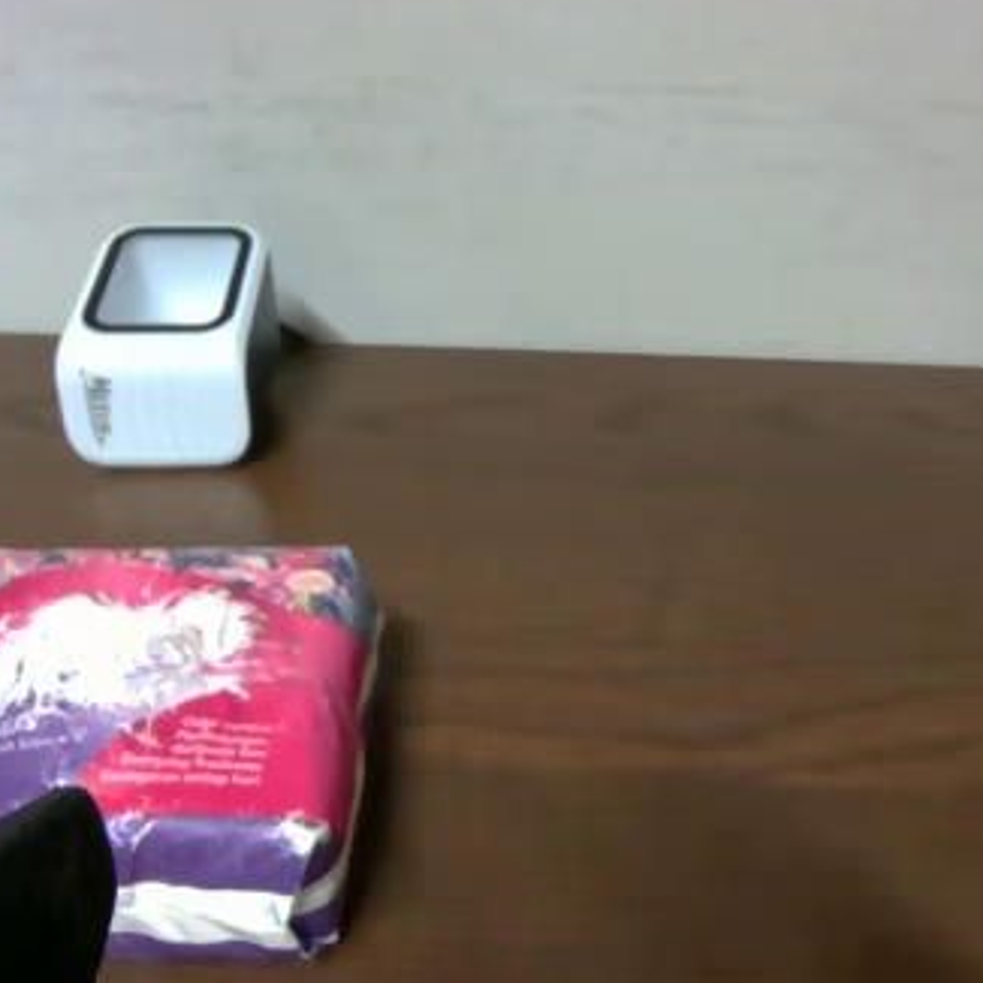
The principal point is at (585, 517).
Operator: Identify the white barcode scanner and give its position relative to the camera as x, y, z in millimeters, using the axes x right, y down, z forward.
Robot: [-197, -97, 470]
